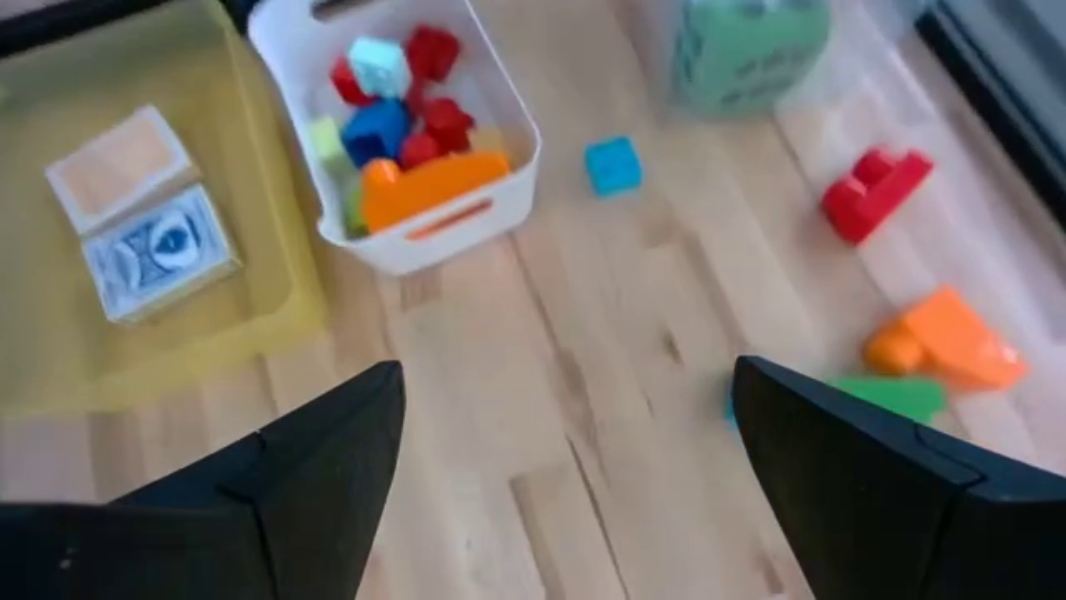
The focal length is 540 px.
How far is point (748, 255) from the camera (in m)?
0.370
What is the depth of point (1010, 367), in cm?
30.8
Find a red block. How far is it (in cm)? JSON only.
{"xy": [876, 184], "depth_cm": 35.2}
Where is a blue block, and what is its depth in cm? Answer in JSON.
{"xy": [613, 164], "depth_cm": 37.3}
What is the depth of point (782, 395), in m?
0.090
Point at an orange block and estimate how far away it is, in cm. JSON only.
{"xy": [943, 340], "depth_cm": 31.5}
